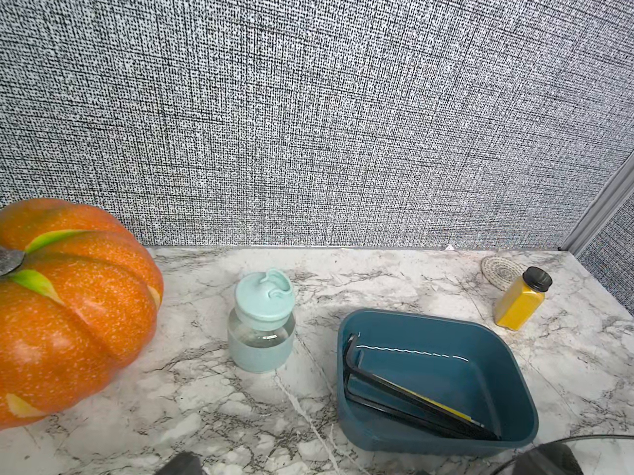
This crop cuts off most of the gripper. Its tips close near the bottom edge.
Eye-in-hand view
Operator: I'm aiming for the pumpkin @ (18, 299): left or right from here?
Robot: Left.
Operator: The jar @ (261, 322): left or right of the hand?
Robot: Left.
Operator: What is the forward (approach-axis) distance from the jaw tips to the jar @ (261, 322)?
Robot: ~22.9 cm.
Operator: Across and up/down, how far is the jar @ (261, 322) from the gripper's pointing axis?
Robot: 9.3 cm to the left / 10.5 cm down.
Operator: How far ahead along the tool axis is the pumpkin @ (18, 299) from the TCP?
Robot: ~16.3 cm.
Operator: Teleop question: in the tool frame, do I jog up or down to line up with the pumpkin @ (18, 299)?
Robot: Down.
